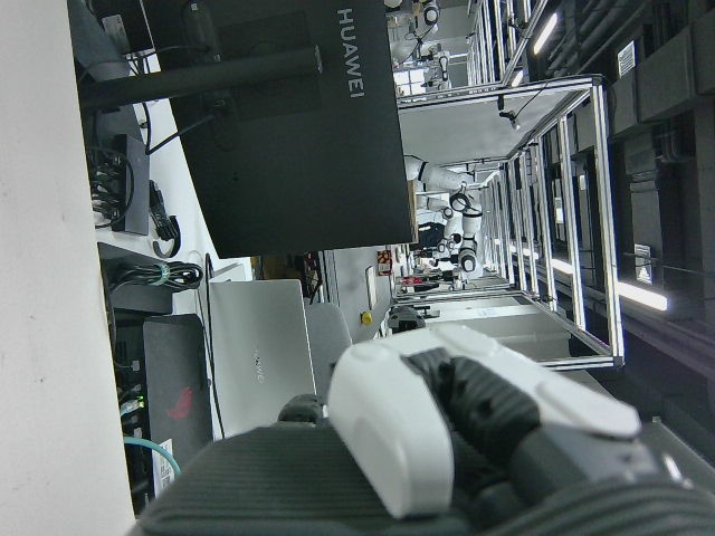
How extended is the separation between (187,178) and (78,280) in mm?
430

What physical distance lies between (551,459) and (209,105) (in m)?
0.77

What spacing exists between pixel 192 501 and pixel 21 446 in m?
0.47

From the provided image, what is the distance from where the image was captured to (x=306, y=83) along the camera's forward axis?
70.4cm

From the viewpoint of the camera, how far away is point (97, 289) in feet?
1.90

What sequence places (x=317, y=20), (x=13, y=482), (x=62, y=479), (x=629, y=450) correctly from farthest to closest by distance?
(x=317, y=20)
(x=62, y=479)
(x=13, y=482)
(x=629, y=450)

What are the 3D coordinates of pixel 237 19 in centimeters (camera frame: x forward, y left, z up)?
(69.8, 16.4, 34.1)

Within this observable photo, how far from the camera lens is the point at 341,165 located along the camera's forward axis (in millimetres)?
744

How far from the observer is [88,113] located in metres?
0.68

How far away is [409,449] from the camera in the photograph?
8.0 centimetres

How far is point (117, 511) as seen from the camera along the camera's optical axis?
0.56m

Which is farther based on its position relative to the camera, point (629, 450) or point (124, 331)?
point (124, 331)

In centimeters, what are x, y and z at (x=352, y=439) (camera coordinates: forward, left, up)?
(9.6, 0.1, -3.1)

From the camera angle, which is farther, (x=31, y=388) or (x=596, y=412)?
(x=31, y=388)

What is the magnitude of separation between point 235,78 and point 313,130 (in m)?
0.13

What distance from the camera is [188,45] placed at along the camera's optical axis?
28.28 inches

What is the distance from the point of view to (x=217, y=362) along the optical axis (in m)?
0.90

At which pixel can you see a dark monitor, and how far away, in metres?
(280,122), 0.740 metres
